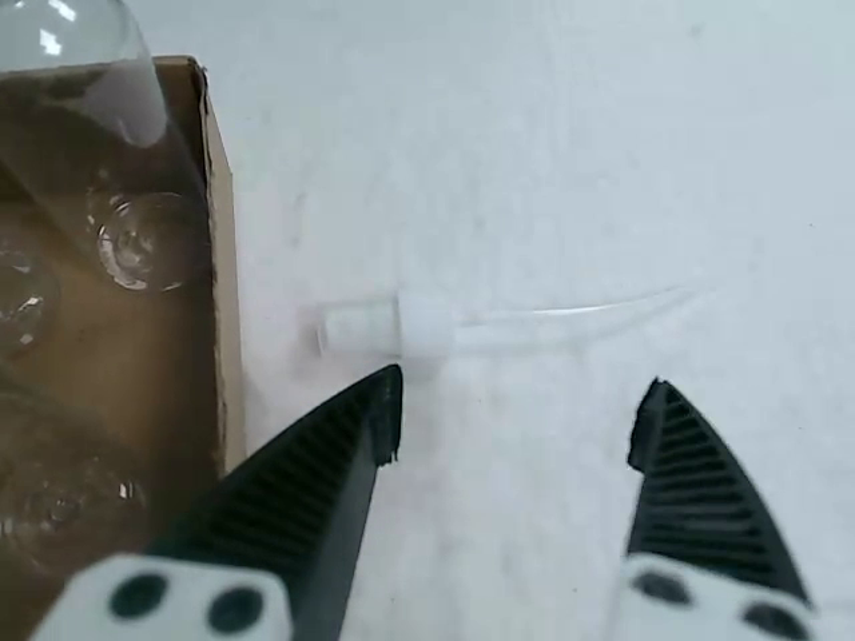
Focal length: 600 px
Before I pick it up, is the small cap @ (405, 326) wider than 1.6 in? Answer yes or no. No.
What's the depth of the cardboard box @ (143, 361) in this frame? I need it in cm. Approx. 19.8 cm.
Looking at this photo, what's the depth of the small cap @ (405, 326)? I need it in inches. Approx. 8.1 in.
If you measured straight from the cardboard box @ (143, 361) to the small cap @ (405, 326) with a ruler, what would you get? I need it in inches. Approx. 3.4 in.
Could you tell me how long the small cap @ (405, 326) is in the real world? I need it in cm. Approx. 4.6 cm.
